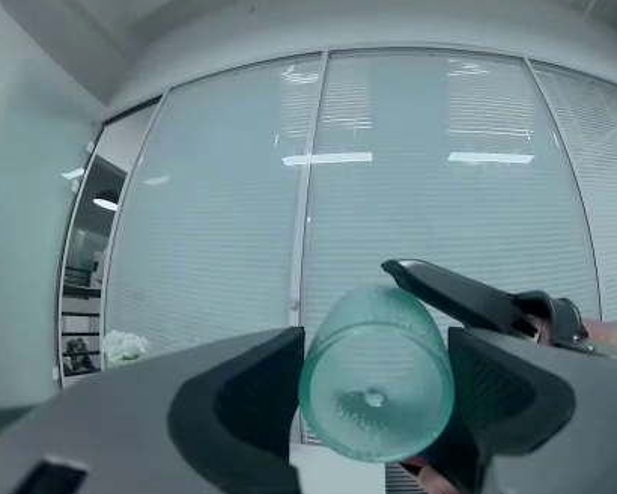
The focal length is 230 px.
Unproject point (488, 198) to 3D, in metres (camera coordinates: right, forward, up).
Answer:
(0.603, 0.597, 0.162)

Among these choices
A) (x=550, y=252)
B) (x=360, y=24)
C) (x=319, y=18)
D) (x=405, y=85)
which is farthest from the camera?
(x=319, y=18)

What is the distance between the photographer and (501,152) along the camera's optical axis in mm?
600

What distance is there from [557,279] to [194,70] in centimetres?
220.9

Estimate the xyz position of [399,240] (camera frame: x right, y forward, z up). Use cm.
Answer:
(28.5, 67.7, 1.9)

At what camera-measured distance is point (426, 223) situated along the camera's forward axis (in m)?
0.656

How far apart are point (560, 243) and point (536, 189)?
0.736 feet

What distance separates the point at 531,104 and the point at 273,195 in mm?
1222

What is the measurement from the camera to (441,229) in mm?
637

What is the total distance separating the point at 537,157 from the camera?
0.542m

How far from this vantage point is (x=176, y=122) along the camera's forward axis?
1.171 m

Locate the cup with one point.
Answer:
[376,386]

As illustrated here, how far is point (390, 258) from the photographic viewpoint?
0.677m

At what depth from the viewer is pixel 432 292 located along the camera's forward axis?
11.6 cm

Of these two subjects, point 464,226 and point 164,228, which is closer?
point 464,226

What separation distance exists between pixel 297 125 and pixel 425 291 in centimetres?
94.7

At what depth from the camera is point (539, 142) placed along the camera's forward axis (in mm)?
545

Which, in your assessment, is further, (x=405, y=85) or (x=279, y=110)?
(x=279, y=110)
